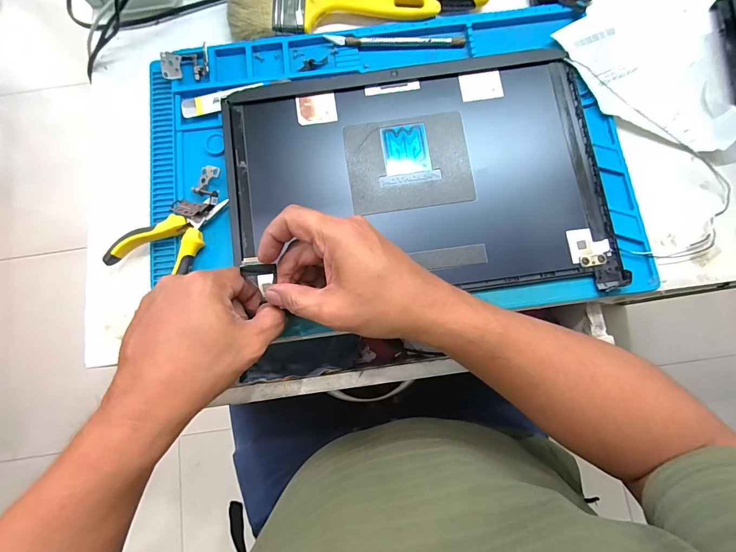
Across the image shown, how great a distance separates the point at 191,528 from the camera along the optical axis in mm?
1000

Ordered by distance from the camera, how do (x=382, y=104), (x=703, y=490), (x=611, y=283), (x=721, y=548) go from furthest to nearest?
1. (x=382, y=104)
2. (x=611, y=283)
3. (x=703, y=490)
4. (x=721, y=548)

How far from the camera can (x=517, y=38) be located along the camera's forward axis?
0.391 metres

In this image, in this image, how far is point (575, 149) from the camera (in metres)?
0.360

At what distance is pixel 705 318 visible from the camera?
1100 mm

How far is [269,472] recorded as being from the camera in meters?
0.461

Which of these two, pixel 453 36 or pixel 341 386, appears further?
pixel 453 36

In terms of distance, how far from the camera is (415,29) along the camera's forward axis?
39.0 centimetres

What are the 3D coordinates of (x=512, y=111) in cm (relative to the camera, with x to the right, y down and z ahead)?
(15.0, -17.1, 36.9)

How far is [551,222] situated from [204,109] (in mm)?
374

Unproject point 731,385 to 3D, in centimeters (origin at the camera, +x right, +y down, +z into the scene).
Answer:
(106.8, 32.1, 104.4)

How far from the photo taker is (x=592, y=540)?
0.204 metres

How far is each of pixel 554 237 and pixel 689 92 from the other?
23.2 centimetres

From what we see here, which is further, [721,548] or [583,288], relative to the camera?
[583,288]

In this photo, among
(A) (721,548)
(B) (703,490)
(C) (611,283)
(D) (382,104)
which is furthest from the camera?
(D) (382,104)

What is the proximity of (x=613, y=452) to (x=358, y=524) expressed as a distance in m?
0.195

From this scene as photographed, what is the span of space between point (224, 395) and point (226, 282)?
0.137m

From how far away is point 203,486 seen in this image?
40.90 inches

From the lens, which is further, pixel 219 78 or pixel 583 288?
pixel 219 78

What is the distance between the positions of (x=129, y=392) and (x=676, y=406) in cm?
37.8

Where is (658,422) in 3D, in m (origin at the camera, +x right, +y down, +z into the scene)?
(0.206, 0.104, 0.252)

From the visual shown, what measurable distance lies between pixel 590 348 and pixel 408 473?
0.175 metres

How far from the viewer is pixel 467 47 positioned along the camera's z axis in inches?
15.43
